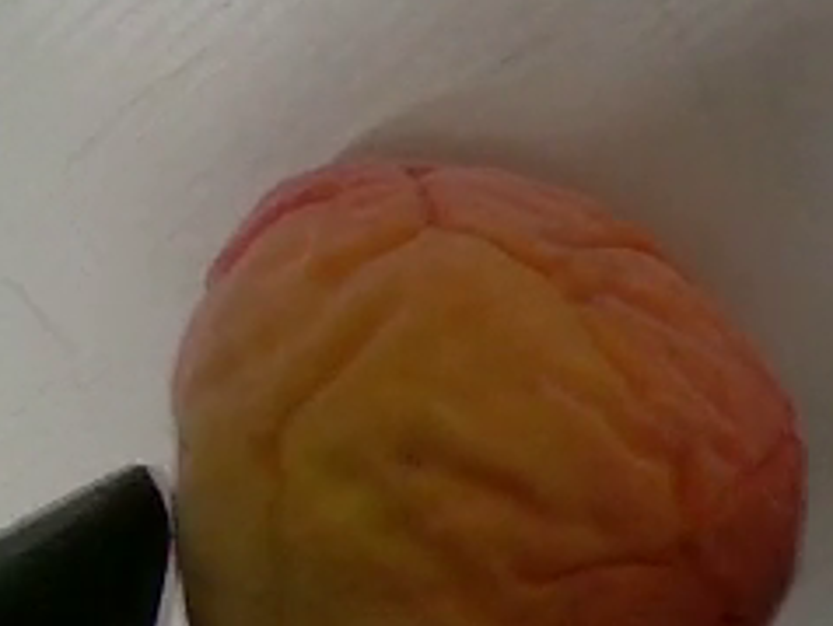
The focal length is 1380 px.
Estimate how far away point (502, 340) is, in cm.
12.2
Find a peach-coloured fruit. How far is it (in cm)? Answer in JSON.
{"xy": [488, 505], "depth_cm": 11.8}
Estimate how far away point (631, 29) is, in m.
0.148
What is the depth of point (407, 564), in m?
0.118
